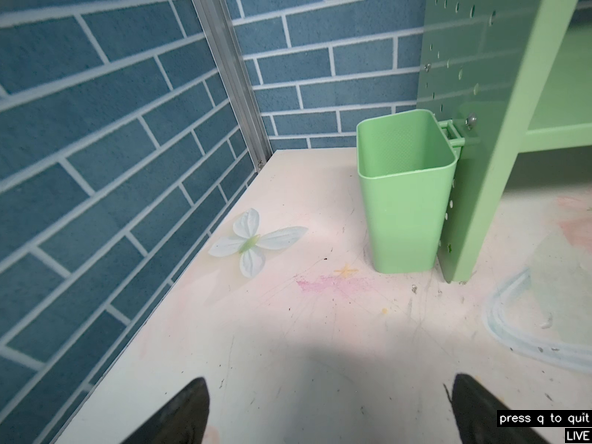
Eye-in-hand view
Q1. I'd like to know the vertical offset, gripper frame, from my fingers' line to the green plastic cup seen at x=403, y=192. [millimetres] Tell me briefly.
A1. 39 millimetres up in the tool frame.

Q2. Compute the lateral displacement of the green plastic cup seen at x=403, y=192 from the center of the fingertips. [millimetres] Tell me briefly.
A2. Maybe 48 millimetres to the right.

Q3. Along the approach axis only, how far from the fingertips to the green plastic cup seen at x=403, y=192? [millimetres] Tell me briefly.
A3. About 97 millimetres.

